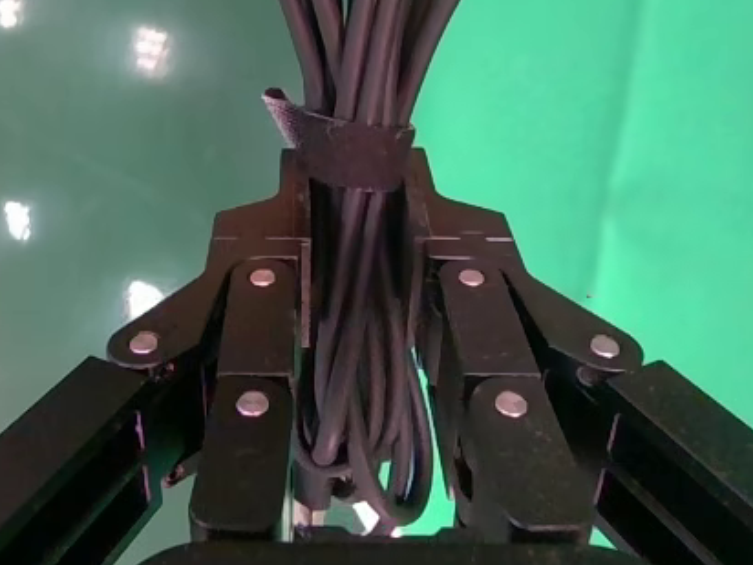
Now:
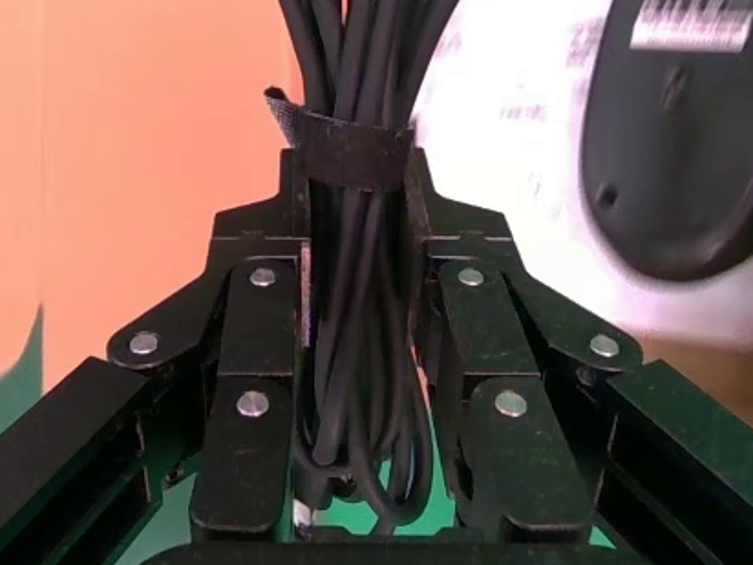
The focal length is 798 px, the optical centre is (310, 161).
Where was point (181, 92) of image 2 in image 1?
out of view
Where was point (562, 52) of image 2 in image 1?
out of view
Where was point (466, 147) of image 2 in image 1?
out of view
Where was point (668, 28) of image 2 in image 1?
out of view
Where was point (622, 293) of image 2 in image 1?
out of view
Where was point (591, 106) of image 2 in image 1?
out of view
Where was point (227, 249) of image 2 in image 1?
on the gripper
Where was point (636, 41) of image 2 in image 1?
out of view
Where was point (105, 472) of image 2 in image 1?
on the gripper
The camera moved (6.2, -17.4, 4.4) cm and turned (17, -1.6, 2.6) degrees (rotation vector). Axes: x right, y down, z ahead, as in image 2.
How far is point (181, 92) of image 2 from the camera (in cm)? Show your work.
In image 1: out of view, so can't triangulate
Depth by eye ≈ 38.8 cm
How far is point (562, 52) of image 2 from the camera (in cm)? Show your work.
In image 1: out of view, so can't triangulate
Depth by eye ≈ 27.9 cm
